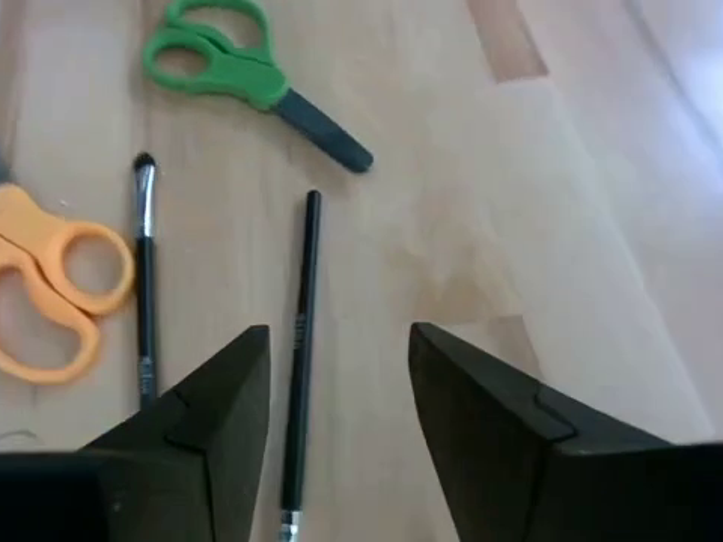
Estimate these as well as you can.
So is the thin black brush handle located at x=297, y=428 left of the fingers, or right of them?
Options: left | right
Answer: left
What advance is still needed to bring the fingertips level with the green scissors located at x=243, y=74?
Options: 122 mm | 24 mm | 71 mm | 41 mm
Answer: 122 mm
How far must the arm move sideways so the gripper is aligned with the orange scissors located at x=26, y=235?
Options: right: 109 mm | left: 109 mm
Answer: left: 109 mm
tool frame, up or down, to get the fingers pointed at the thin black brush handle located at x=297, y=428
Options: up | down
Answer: down
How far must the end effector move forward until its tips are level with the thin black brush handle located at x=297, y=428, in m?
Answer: 0.026 m
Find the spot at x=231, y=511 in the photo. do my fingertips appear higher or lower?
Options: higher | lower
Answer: higher
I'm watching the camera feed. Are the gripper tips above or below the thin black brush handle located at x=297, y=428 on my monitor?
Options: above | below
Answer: above
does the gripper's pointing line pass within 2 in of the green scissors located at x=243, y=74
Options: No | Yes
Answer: No
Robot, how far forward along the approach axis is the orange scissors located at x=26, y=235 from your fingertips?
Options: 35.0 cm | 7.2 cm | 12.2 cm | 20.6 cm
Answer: 7.2 cm
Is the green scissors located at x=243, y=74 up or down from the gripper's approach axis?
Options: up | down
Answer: up
